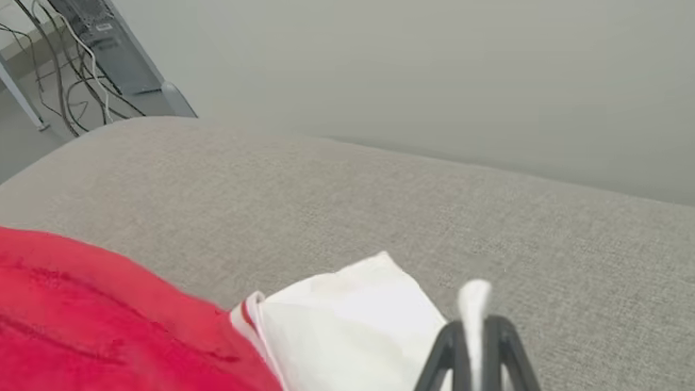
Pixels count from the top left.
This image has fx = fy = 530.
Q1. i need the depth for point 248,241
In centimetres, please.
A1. Depth: 36.4 centimetres.

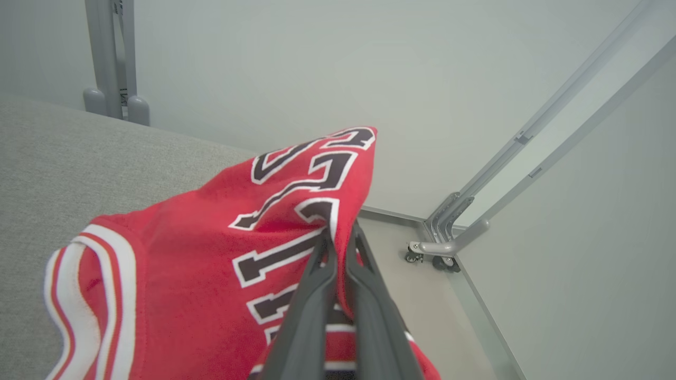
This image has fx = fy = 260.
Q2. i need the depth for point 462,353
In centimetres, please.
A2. Depth: 71.8 centimetres.

